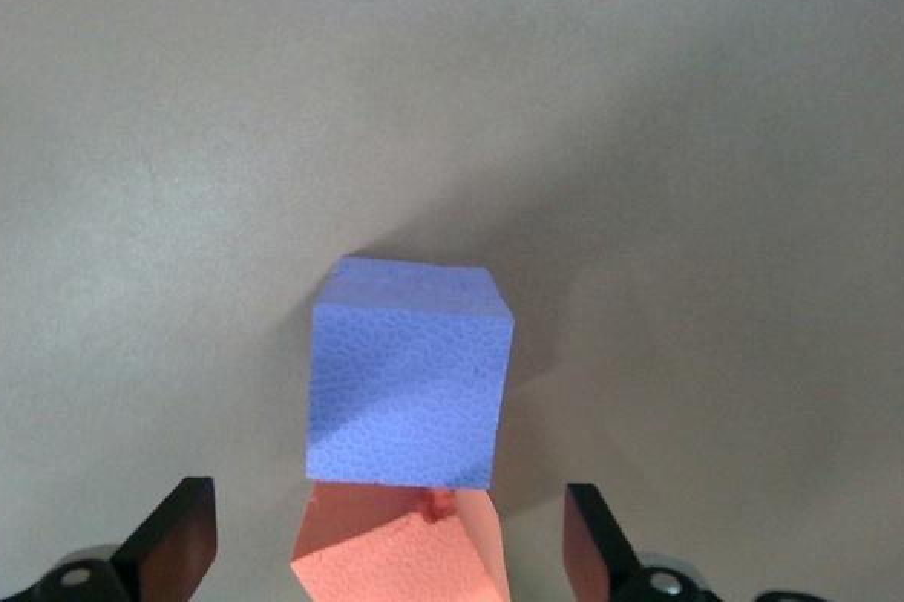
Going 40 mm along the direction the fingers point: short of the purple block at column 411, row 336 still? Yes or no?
No.

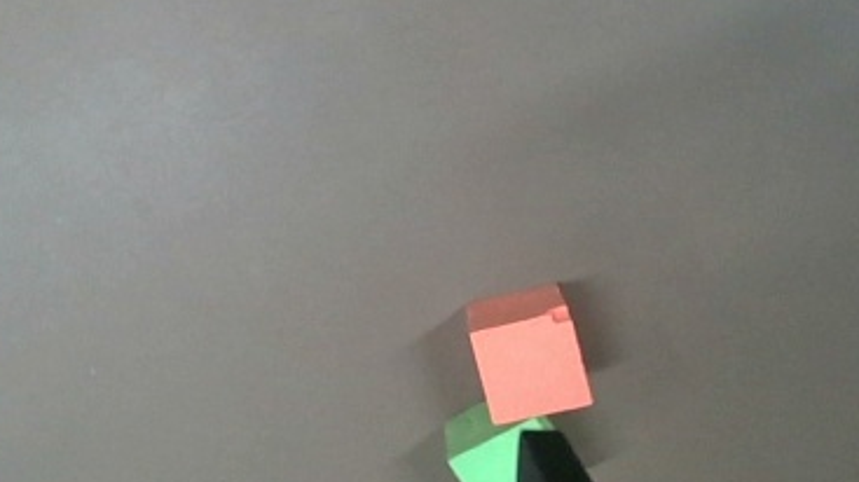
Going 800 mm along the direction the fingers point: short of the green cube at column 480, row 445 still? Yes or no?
No.

